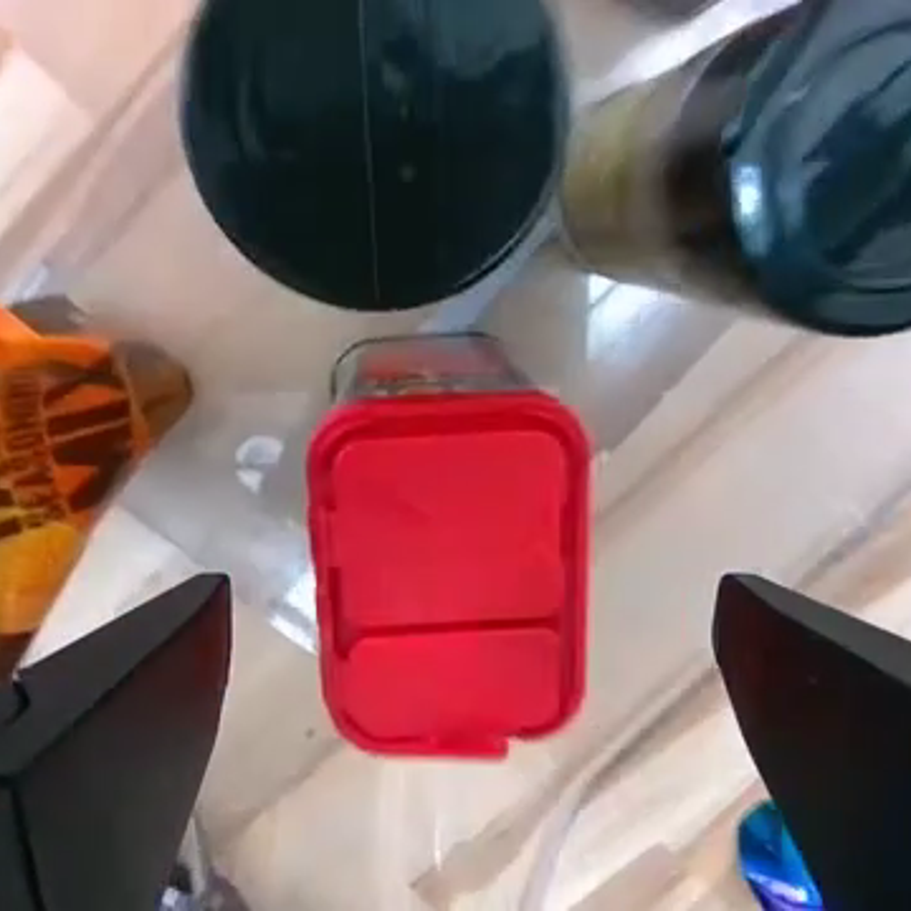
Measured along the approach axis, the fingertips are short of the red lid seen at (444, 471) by 2.4 centimetres.
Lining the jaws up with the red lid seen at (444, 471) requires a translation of 0.4 centimetres left and 1.0 centimetres up.
